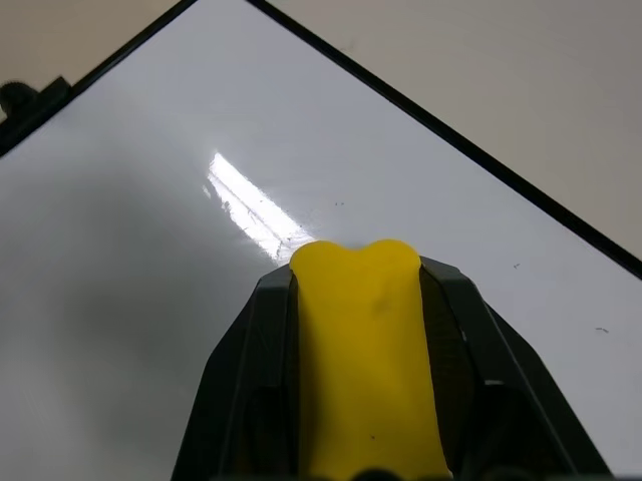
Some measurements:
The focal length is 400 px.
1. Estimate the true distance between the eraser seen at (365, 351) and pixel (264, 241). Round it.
Approx. 2 inches
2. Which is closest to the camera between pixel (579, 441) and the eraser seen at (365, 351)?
Pixel (579, 441)
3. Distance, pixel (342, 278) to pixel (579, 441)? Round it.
Approx. 2 inches
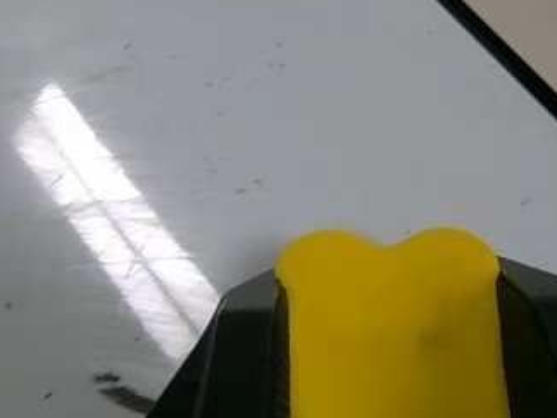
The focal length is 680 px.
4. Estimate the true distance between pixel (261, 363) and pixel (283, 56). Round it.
Approx. 3 inches
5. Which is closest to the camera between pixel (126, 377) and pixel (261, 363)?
Pixel (261, 363)
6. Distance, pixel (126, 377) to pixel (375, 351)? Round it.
Approx. 2 inches
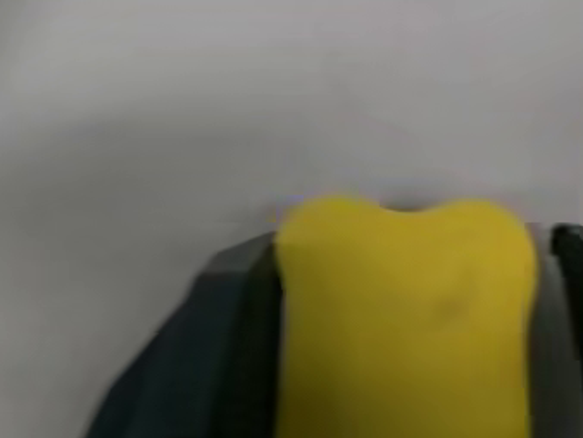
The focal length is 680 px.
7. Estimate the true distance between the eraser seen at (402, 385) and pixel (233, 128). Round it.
Approx. 2 inches
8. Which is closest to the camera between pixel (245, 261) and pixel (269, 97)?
Pixel (245, 261)
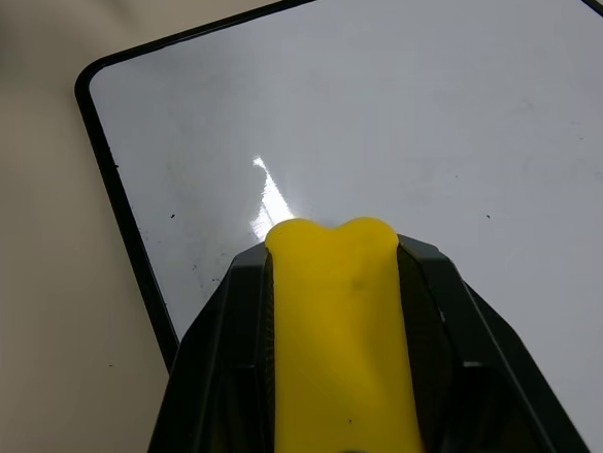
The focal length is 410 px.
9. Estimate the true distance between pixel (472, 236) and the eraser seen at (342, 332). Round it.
Approx. 2 inches
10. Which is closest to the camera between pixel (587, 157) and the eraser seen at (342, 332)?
The eraser seen at (342, 332)
